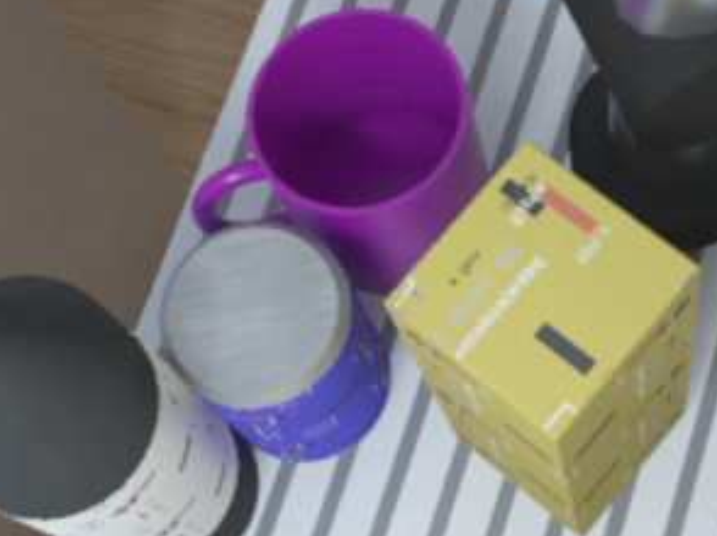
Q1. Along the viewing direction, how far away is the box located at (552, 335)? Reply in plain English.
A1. Roughly 48.7 centimeters.

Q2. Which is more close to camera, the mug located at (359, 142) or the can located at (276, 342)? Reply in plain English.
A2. The can is nearer the lens.

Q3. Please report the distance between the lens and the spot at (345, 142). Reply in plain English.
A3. I'd estimate 73.4 centimeters.

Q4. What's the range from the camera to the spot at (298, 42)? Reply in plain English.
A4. Maybe 64.6 centimeters.

